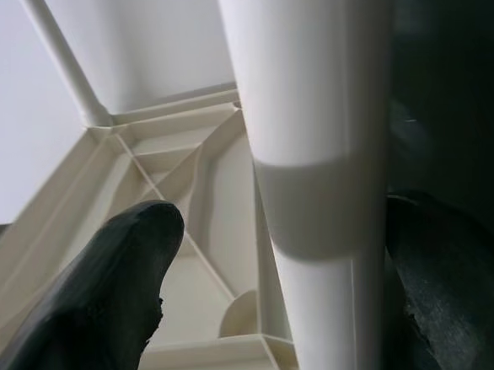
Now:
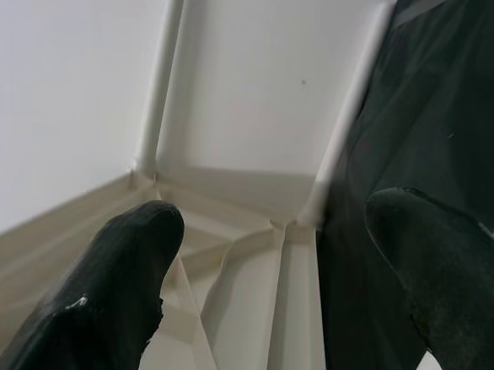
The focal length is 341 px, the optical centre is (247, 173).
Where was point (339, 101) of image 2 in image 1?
out of view
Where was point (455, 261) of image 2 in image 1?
on the gripper
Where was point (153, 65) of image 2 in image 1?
out of view
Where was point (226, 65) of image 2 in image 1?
out of view
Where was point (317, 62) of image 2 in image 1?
out of view
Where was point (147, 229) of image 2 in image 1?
on the gripper
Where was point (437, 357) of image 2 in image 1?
on the gripper
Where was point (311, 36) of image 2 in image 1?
out of view
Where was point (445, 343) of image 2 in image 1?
on the gripper
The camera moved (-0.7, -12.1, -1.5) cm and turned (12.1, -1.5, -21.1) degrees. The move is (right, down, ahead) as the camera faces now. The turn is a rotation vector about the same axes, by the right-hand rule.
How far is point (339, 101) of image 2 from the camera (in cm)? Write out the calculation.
In image 1: out of view, so can't triangulate
Estimated depth ~ 56.4 cm
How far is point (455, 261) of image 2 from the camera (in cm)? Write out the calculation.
In image 1: it moves with the camera, so can't triangulate
Estimated depth ~ 6.8 cm
